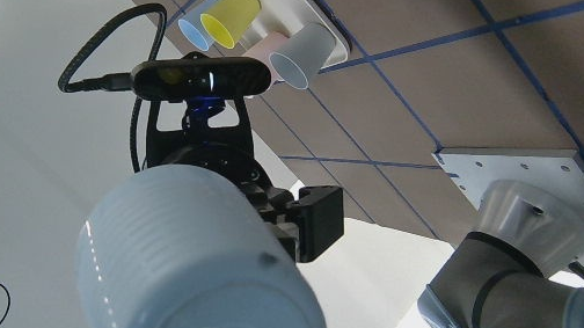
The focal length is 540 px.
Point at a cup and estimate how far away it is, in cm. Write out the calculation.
Location: (231, 15)
Edge pixels: (219, 1), (246, 28)
Span in pixels = sqrt((246 - 219)^2 + (28 - 1)^2) = 38 px
Actual span ≈ 6.3 cm
Depth = focal length * actual span / span in pixels = 540 * 6.3 / 38 = 89.5 cm
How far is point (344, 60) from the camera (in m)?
0.837
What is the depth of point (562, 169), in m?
0.667
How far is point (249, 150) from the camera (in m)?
0.359
